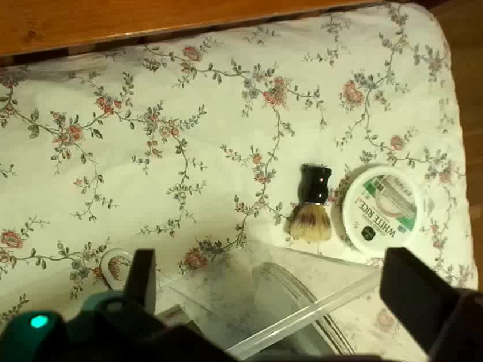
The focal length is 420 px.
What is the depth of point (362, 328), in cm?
65.3
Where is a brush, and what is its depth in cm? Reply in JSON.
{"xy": [311, 223], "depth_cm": 58.4}
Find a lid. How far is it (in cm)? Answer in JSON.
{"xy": [382, 214], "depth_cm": 61.9}
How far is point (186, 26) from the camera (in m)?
0.434
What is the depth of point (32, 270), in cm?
51.3
